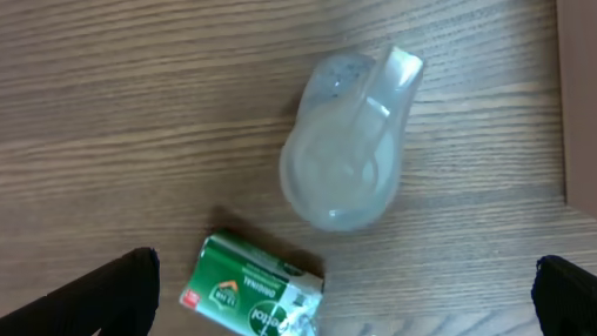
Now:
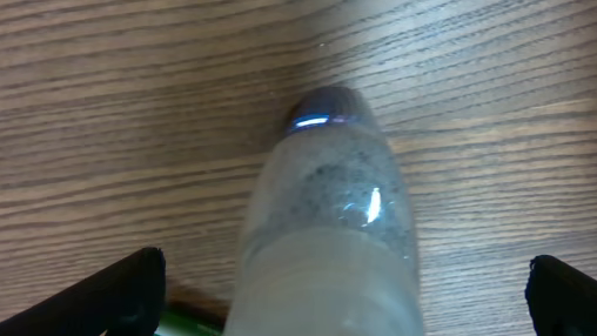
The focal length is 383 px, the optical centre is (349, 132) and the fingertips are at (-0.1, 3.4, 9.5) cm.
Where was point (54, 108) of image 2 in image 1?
[158, 77]
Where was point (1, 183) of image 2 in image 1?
[113, 129]
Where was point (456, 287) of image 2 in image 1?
[440, 226]
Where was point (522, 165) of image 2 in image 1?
[487, 129]
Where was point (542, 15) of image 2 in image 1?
[497, 23]
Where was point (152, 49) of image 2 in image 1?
[229, 38]
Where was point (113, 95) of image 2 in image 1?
[199, 69]
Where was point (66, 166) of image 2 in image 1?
[161, 118]
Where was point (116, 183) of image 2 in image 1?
[194, 132]
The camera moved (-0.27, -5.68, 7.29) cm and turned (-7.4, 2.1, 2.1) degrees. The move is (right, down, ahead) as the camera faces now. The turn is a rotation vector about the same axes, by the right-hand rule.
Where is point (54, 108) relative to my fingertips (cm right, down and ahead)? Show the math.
Same point in image 1: (158, 77)
Lens distortion: small
Corrected for the turn = (158, 77) rotated by (7.4, -2.1, -2.1) degrees = (132, 31)
Parallax in x = 132 - 54 = 78 px
Pixels from centre = 132 - 349 = -217 px
Depth = (focal length × move right - pixels from centre × move ahead) / parallax = (383 × (-0.27) - (-217) × 7.29) / 78 = (-103.41 - (-1581.93)) / 78 = 1478.52 / 78 = 19.0 cm
Right of the camera ≈ -14.8 cm
Down from the camera ≈ -1.2 cm
From the fingertips = (right, down, depth) - fingertips = (-14.8, -1.2, 19.0) - (-0.1, 3.4, 9.5) = (-14.7, -4.6, 9.5) cm
Between the fingers? no
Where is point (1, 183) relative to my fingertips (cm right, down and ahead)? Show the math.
Same point in image 1: (113, 129)
Lens distortion: small
Corrected for the turn = (113, 129) rotated by (7.4, -2.1, -2.1) degrees = (90, 88)
Parallax in y = 88 - 183 = -95 px
Pixels from centre = 88 - 132 = -44 px
Depth = (focal length × move down - pixels from centre × move ahead) / parallax = (383 × (-5.68) - (-44) × 7.29) / (-95) = (-2175.44 - (-320.76)) / (-95) = -1854.68 / (-95) = 19.5 cm
Right of the camera ≈ -17.9 cm
Down from the camera ≈ 2.7 cm
From the fingertips = (right, down, depth) - fingertips = (-17.9, 2.7, 19.5) - (-0.1, 3.4, 9.5) = (-17.8, -0.7, 10.0) cm
Between the fingers? no
